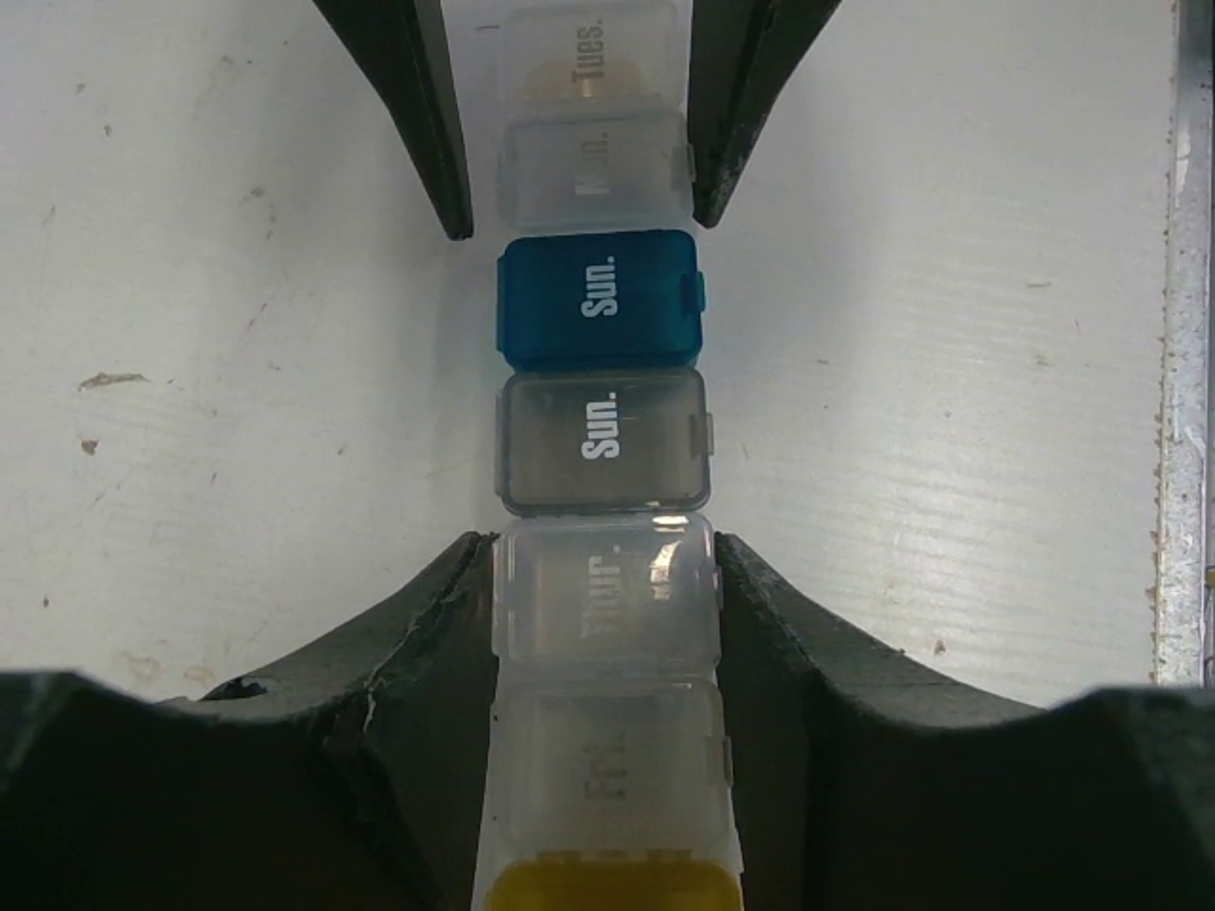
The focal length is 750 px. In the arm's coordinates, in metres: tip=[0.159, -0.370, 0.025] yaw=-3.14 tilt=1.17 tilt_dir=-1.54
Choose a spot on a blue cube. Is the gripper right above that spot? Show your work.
Blue cube: pixel (589, 302)
Where the gripper would land: (608, 553)
Gap right in the image: about -0.003 m
Gap up in the image: about 0.044 m
Image right, in the arm's axes = (cos(yaw), sin(yaw)) = (cos(-3.14), sin(-3.14)) = (-1.000, -0.002)
Image up, in the arm's axes = (-sin(yaw), cos(yaw)) = (0.002, -1.000)
Move = gap right * image right + gap up * image up = -0.003 * (-1.000, -0.002) + 0.044 * (0.002, -1.000) = (0.003, -0.044) m
New position = tip + move = (0.159, -0.370) + (0.003, -0.044) = (0.162, -0.414) m
Length of the move = sqrt(0.003^2 + (-0.044)^2) = 0.044 m
Lined up (within 0.02 m)? 0.044 >= 0.02, so no
